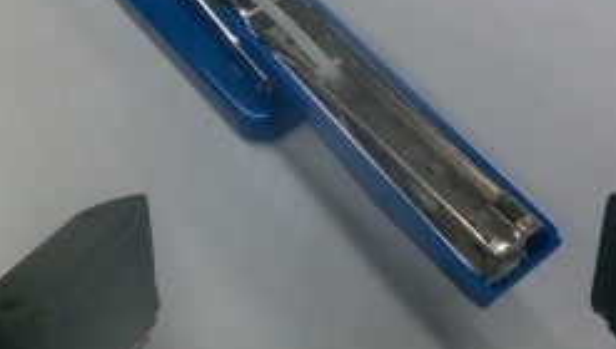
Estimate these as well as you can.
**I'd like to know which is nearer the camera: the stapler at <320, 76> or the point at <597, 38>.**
the stapler at <320, 76>

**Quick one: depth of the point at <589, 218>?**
15.8 cm

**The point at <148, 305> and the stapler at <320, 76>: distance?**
7.9 cm

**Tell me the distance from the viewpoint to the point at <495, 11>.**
19.7 cm

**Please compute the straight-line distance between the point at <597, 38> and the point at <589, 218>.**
7.1 cm

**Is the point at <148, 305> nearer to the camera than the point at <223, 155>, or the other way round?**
the point at <148, 305>

